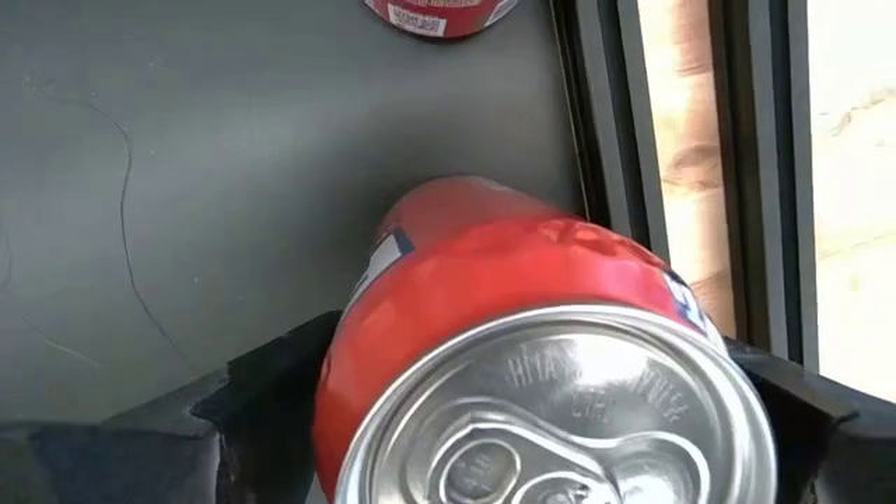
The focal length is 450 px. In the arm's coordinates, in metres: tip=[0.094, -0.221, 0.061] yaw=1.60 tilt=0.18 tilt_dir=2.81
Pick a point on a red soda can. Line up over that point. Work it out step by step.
Red soda can: at (534, 382)
Where the gripper would land: (498, 331)
Gap right in the picture ≈ -0.003 m
Gap up in the picture ≈ 0.011 m (measured parallel to the ground, though from here the point appears below the landing spot)
Picture right, in the arm's axes = (cos(yaw), sin(yaw)) = (cos(1.60), sin(1.60)) = (-0.029, 1.000)
Picture up, in the arm's axes = (-sin(yaw), cos(yaw)) = (-1.000, -0.029)
Move = gap right · picture right + gap up · picture up = -0.003 · (-0.029, 1.000) + 0.011 · (-1.000, -0.029) = (-0.011, -0.003) m
Goal = tip + move = (0.094, -0.221) + (-0.011, -0.003) = (0.083, -0.224) m
Length of the move = √((-0.011)² + (-0.003)²) = 0.011 m
Lined up before moving (within 0.02 m)? 0.011 < 0.02, so yes
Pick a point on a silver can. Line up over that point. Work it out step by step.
Silver can: at (577, 406)
Where the gripper would land: (498, 331)
Gap right in the picture ≈ 0.003 m
Gap up in the picture ≈ 0.007 m (measured parallel to the ground, though from here the point appears below the landing spot)
Picture right, in the arm's axes = (cos(yaw), sin(yaw)) = (cos(1.60), sin(1.60)) = (-0.029, 1.000)
Picture up, in the arm's axes = (-sin(yaw), cos(yaw)) = (-1.000, -0.029)
Move = gap right · picture right + gap up · picture up = 0.003 · (-0.029, 1.000) + 0.007 · (-1.000, -0.029) = (-0.007, 0.003) m
Goal = tip + move = (0.094, -0.221) + (-0.007, 0.003) = (0.087, -0.218) m
Length of the move = √((-0.007)² + 0.003²) = 0.008 m
Lined up before moving (within 0.02 m)? 0.008 < 0.02, so yes
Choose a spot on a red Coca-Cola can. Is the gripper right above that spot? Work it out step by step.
Red Coca-Cola can: at (462, 21)
Where the gripper would land: (498, 331)
Gap right in the picture ≈ -0.006 m
Gap up in the picture ≈ 0.080 m
Picture right, in the arm's axes = (cos(yaw), sin(yaw)) = (cos(1.60), sin(1.60)) = (-0.029, 1.000)
Picture up, in the arm's axes = (-sin(yaw), cos(yaw)) = (-1.000, -0.029)
Move = gap right · picture right + gap up · picture up = -0.006 · (-0.029, 1.000) + 0.080 · (-1.000, -0.029) = (-0.080, -0.008) m
Goal = tip + move = (0.094, -0.221) + (-0.080, -0.008) = (0.014, -0.229) m
Length of the move = √((-0.080)² + (-0.008)²) = 0.080 m
Lined up (within 0.02 m)? 0.080 ≥ 0.02, so no
